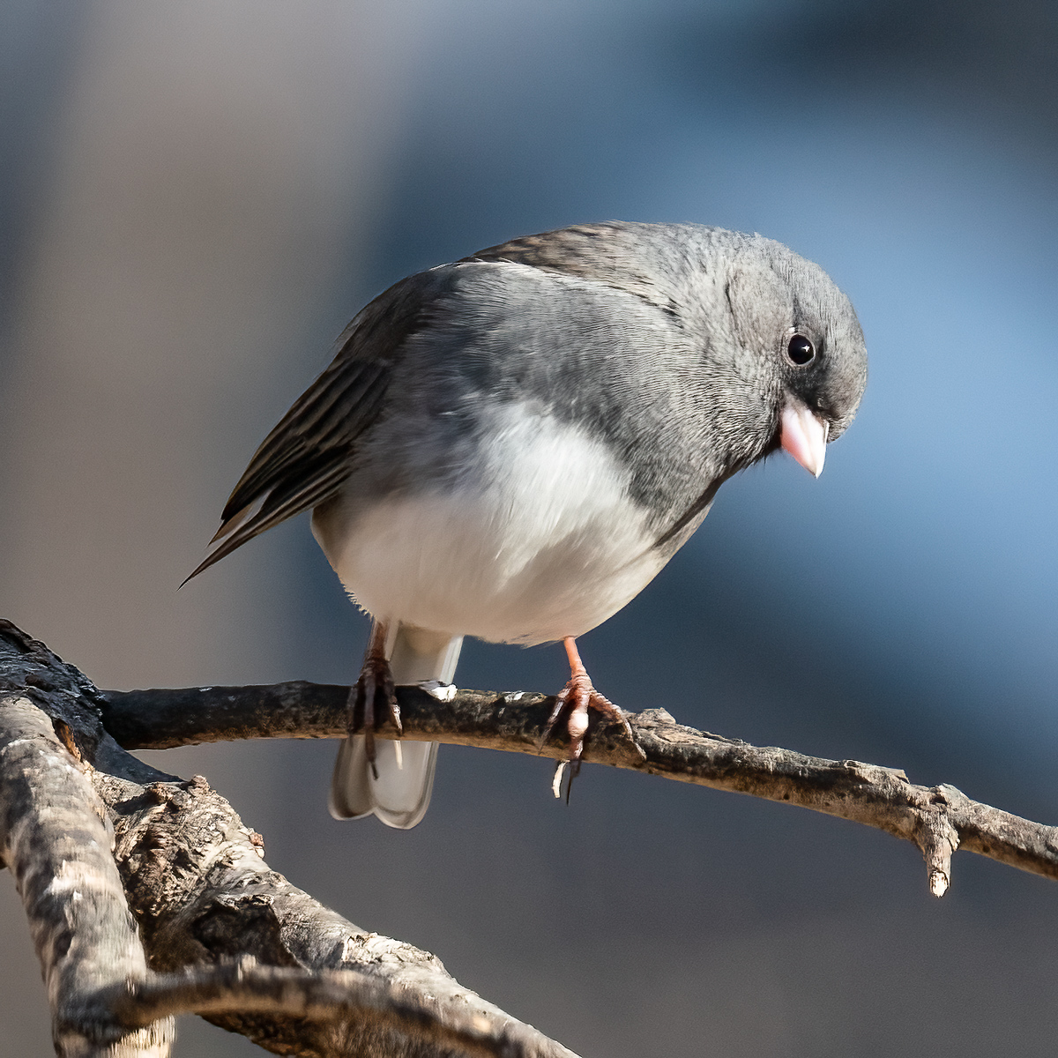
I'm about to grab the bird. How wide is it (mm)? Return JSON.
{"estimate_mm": 73}
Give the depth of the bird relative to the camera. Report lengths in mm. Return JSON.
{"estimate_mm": 212}
